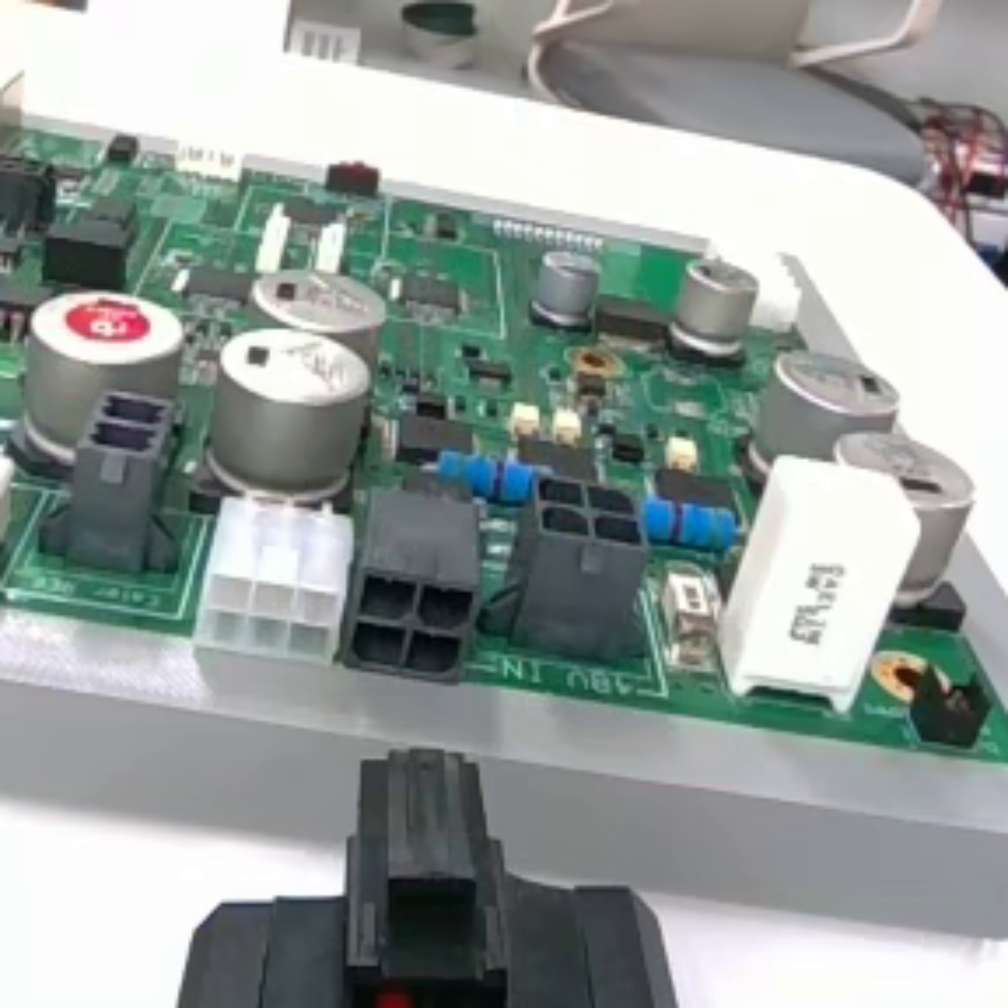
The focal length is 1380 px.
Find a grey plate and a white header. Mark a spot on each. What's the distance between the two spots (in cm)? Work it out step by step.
Grey plate: at (684, 792), depth ≈ 14.0 cm
White header: at (274, 565), depth ≈ 14.3 cm
Offset in the image plane ≈ 4.8 cm
Depth offset = 14.3 - 14.0 = 0.3 cm
Straight-line distance = √(offset in the image plane² + depth offset²) = √(4.8² + 0.3²) = 4.8 cm
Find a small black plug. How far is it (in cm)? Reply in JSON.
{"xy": [421, 876], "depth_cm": 10.4}
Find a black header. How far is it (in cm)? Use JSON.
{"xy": [407, 572], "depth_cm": 14.2}
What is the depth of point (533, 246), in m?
0.268
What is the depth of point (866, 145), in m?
1.932
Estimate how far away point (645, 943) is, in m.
0.104
